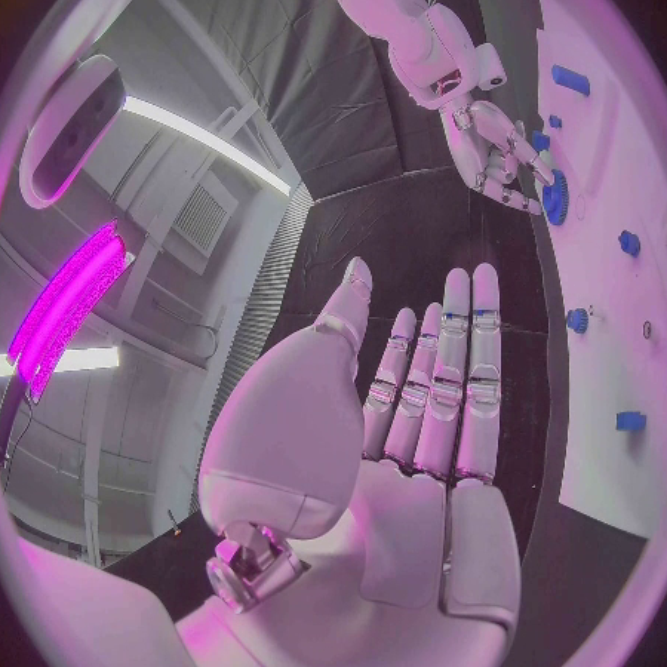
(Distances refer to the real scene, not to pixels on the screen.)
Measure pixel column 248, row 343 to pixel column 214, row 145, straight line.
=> about 1.22 m
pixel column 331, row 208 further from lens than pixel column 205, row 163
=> no
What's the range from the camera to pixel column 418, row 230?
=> about 0.86 m
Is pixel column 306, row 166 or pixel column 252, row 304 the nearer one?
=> pixel column 306, row 166
